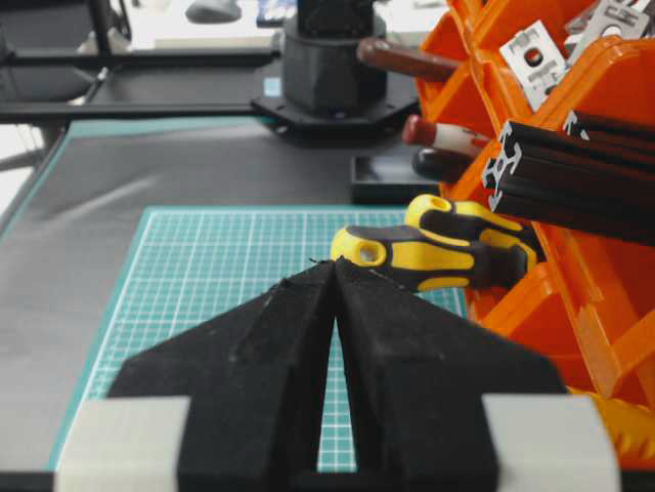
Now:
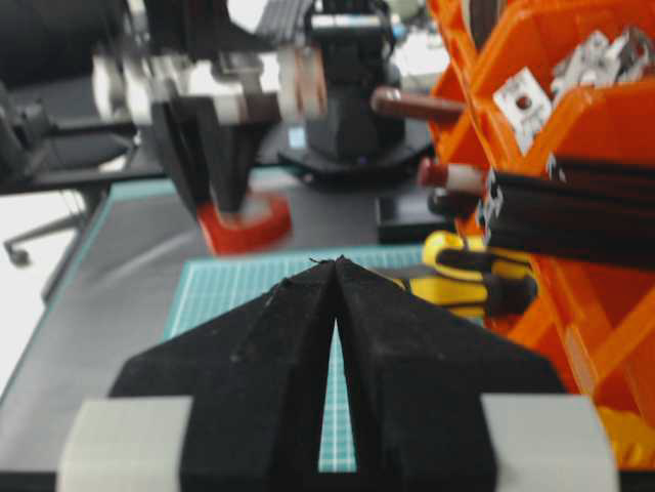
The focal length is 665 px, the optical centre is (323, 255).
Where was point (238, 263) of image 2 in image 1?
[202, 213]
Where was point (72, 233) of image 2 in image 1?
[27, 170]
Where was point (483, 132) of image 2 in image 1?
[485, 87]
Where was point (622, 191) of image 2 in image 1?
[651, 158]
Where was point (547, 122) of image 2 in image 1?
[563, 77]
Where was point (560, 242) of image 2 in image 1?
[579, 211]
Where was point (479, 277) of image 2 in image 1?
[466, 244]
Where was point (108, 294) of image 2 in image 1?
[61, 236]
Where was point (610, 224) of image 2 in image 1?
[637, 195]
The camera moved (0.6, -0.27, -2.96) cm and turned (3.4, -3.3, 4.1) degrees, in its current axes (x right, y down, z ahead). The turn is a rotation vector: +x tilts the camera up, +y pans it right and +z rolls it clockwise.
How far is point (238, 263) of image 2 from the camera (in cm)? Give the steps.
Same point in image 1: (202, 213)
Lens distortion: small
With the camera's turn undone = (202, 213) rotated by (-3.4, 3.3, -4.1) degrees = (240, 260)
Shift in y = 260 - 263 = -3 px, too small to triangulate
Estimated depth ≈ 66.0 cm
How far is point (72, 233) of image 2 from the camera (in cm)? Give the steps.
Same point in image 1: (27, 170)
Lens distortion: small
With the camera's turn undone = (27, 170) rotated by (-3.4, 3.3, -4.1) degrees = (69, 231)
Shift in x = 69 - 72 = -3 px, too small to triangulate
Estimated depth ≈ 208.5 cm
